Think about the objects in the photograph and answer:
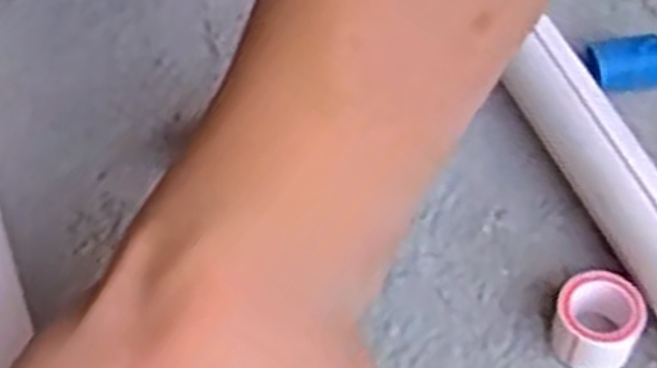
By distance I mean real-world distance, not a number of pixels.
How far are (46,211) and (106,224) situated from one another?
2.2 centimetres

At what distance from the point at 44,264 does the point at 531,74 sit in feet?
0.56

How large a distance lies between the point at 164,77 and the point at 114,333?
0.607 feet

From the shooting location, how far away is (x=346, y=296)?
0.863 ft

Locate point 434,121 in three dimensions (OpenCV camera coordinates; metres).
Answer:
(0.022, -0.013, 0.245)

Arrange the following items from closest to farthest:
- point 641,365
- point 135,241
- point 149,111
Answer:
point 135,241 < point 641,365 < point 149,111

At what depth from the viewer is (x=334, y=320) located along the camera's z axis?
0.26 metres

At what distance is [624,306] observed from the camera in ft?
1.13

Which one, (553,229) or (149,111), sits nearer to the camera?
(553,229)

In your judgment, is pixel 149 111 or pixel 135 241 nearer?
pixel 135 241

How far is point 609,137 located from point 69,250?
0.18m

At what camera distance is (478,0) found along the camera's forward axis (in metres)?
0.23

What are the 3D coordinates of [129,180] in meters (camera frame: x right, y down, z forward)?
(-0.068, -0.001, 0.397)

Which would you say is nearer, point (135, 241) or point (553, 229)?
point (135, 241)

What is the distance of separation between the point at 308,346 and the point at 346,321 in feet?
0.04

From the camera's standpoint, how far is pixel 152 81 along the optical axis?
422 mm

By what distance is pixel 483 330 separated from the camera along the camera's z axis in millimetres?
362

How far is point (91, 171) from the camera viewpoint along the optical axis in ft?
1.32

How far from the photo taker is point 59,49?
43.4 centimetres

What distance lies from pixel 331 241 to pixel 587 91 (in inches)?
6.02

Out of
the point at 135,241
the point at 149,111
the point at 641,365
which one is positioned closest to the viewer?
the point at 135,241

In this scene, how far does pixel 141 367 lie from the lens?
0.25 metres

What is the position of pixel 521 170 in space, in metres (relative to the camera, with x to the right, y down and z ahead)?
(0.065, -0.005, 0.389)
